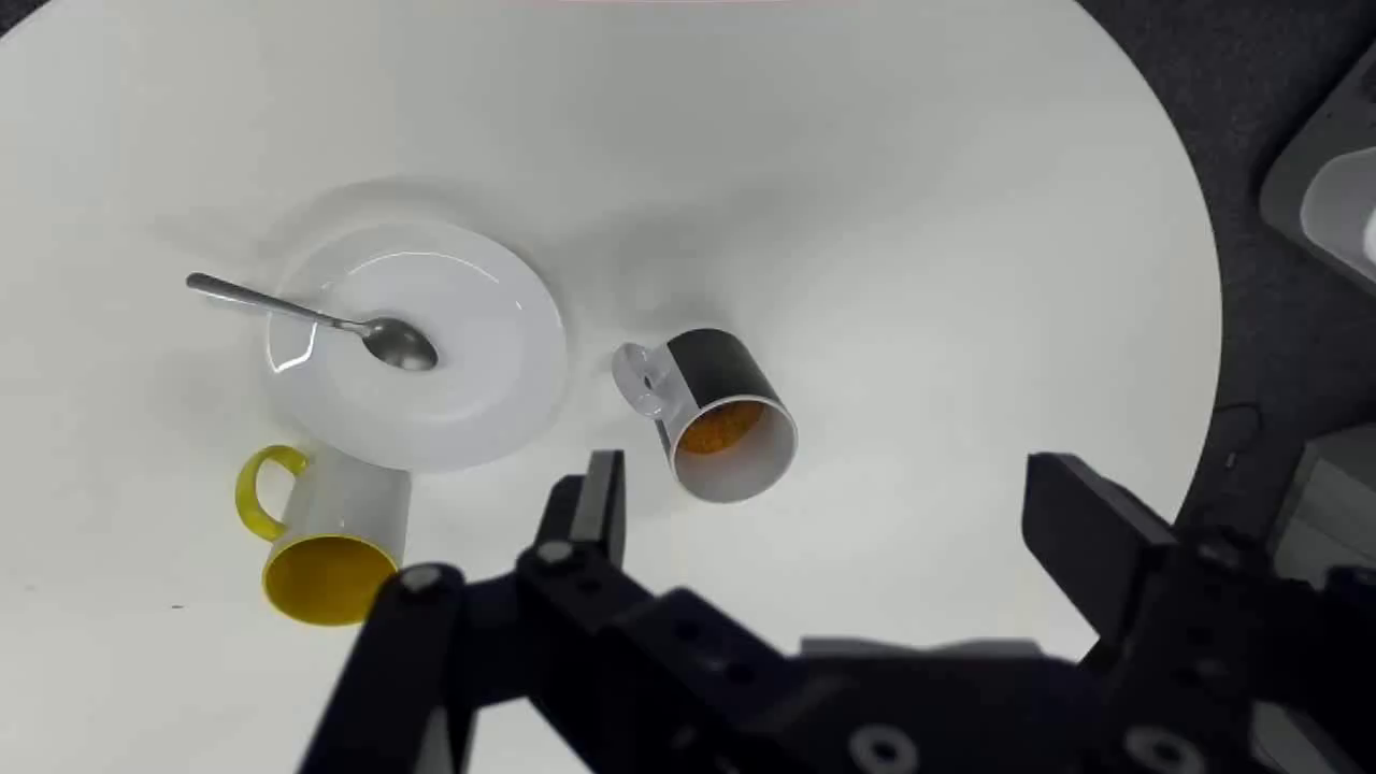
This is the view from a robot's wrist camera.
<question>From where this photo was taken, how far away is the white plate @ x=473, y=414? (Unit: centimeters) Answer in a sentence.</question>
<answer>Along the camera's viewing axis, the white plate @ x=473, y=414 is 53.7 centimeters out.</answer>
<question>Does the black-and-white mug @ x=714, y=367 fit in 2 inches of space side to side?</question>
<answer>no</answer>
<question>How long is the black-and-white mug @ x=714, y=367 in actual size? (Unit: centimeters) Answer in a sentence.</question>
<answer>Based on the photo, the length of the black-and-white mug @ x=714, y=367 is estimated at 12.8 centimeters.</answer>
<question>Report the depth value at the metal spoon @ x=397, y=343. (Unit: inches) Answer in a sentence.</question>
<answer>Measured from the camera, the metal spoon @ x=397, y=343 is 19.2 inches away.</answer>
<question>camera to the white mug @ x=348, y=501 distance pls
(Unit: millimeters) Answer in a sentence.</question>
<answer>From the lens, the white mug @ x=348, y=501 is about 483 millimeters away.</answer>
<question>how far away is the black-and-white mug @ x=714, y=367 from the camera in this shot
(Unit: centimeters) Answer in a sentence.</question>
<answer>The camera sees the black-and-white mug @ x=714, y=367 at a depth of 49.6 centimeters.</answer>
